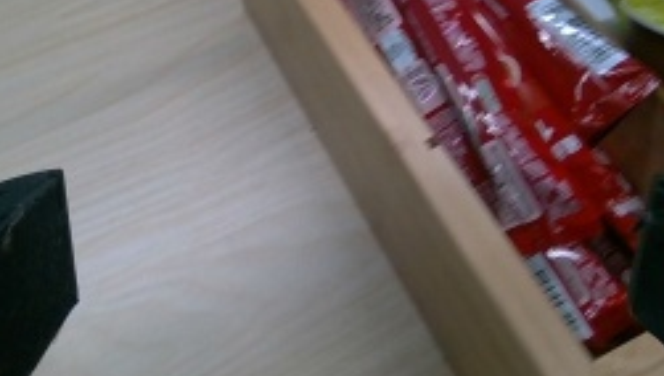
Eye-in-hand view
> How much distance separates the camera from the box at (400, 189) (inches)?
7.0 in or so.
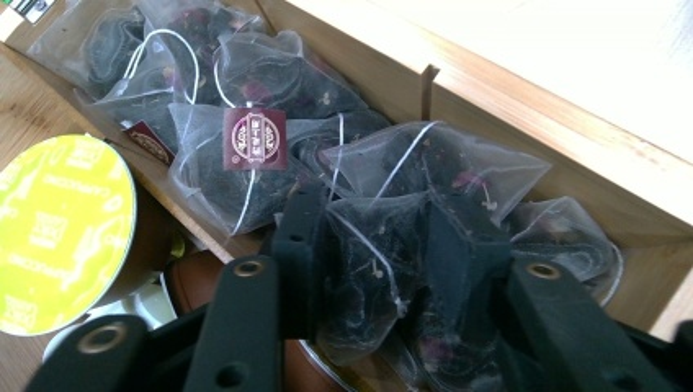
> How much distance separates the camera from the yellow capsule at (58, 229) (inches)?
3.6 in or so.
